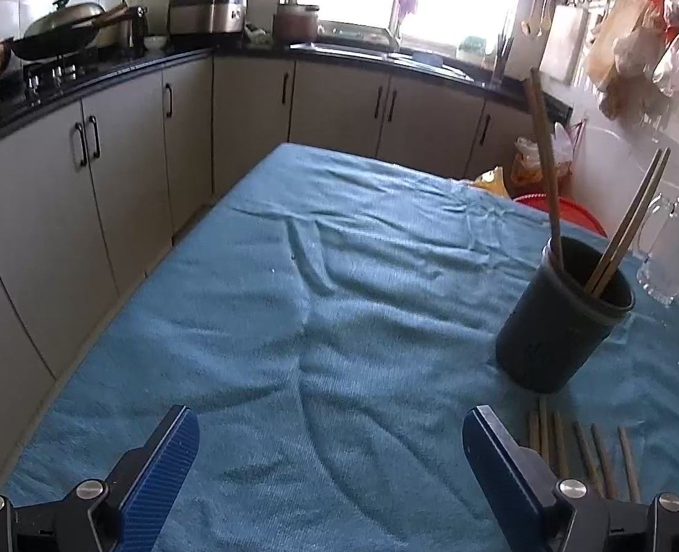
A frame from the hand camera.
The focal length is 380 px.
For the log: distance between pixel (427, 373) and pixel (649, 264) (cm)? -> approximately 45.7 cm
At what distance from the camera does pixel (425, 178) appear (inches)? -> approximately 21.7 in
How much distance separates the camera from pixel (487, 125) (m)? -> approximately 1.314 m
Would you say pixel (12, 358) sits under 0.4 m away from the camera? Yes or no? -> no
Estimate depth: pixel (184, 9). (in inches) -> approximately 46.8 in
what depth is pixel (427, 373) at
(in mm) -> approximately 267 mm
